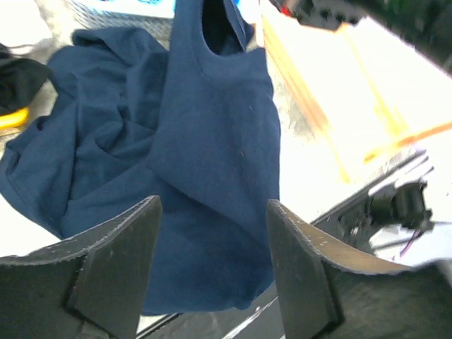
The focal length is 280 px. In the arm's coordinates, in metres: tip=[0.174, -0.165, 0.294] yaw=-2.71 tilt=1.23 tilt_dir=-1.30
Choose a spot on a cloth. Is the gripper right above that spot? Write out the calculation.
Cloth: pixel (131, 98)
Going straight down, the gripper lands at: (141, 239)
Offset right in the picture: about -0.041 m
Offset up in the picture: about 0.193 m
Picture right, in the arm's axes = (cos(yaw), sin(yaw)) = (cos(-2.71), sin(-2.71)) = (-0.908, -0.418)
Picture up, in the arm's axes = (-sin(yaw), cos(yaw)) = (0.418, -0.908)
Move = offset right * picture right + offset up * picture up = -0.041 * (-0.908, -0.418) + 0.193 * (0.418, -0.908) = (0.118, -0.158) m
Target = tip + move = (0.174, -0.165) + (0.118, -0.158) = (0.292, -0.323) m
Length of the move = sqrt(0.118^2 + (-0.158)^2) = 0.197 m
Lined up (within 0.02 m)? 0.197 >= 0.02, so no
